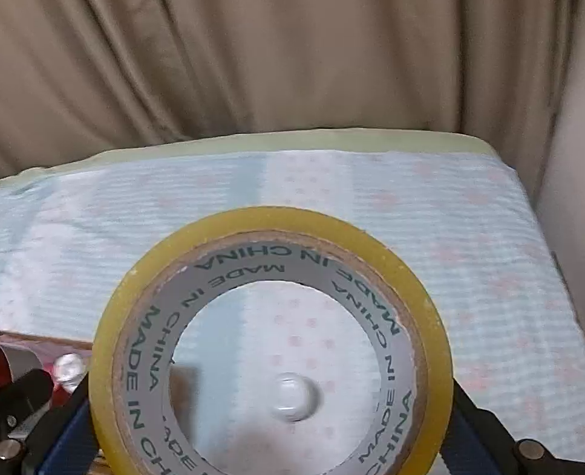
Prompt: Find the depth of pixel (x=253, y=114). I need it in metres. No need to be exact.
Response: about 0.88 metres

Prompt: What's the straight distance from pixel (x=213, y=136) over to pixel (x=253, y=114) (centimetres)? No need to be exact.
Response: about 19 centimetres

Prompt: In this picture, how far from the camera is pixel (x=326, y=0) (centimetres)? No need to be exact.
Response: about 65 centimetres

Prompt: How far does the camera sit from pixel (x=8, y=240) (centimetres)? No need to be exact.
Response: about 74 centimetres

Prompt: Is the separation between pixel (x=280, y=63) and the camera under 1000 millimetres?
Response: yes

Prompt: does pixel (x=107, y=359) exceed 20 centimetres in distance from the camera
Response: no

